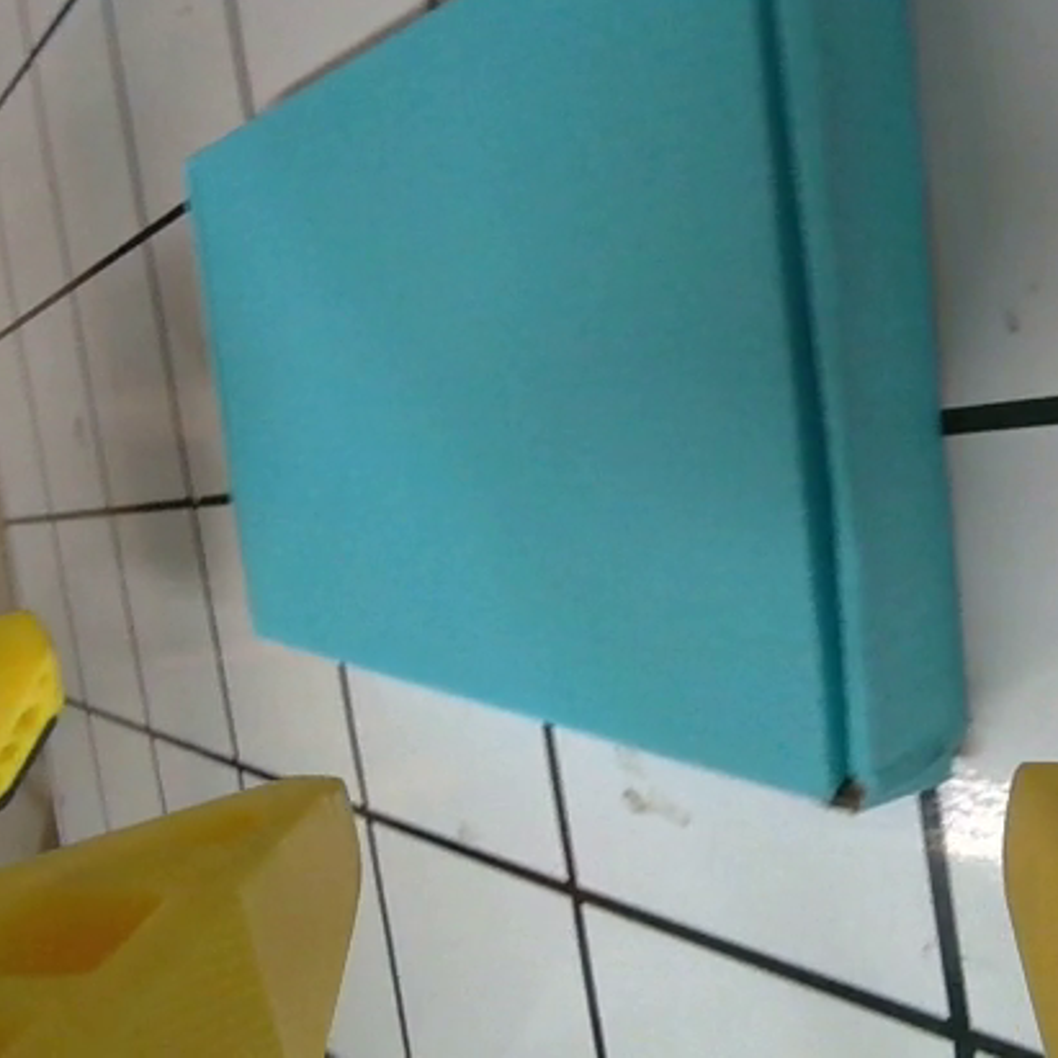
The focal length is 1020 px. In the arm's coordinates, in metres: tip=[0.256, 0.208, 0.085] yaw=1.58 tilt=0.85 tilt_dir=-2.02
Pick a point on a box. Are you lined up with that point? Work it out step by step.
Box: pixel (552, 338)
Spot straight below the gripper: (1050, 638)
Offset right in the image ≈ -0.071 m
Offset up in the image ≈ 0.044 m
Image right, in the arm's axes = (cos(yaw), sin(yaw)) = (cos(1.58), sin(1.58)) = (-0.009, 1.000)
Image up, in the arm's axes = (-sin(yaw), cos(yaw)) = (-1.000, -0.009)
Move = offset right × image right + offset up × image up = -0.071 × (-0.009, 1.000) + 0.044 × (-1.000, -0.009) = (-0.043, -0.071) m
Goal = tip + move = (0.256, 0.208) + (-0.043, -0.071) = (0.213, 0.137) m
Length of the move = √((-0.043)² + (-0.071)²) = 0.083 m
Lined up (within 0.02 m)? 0.083 ≥ 0.02, so no
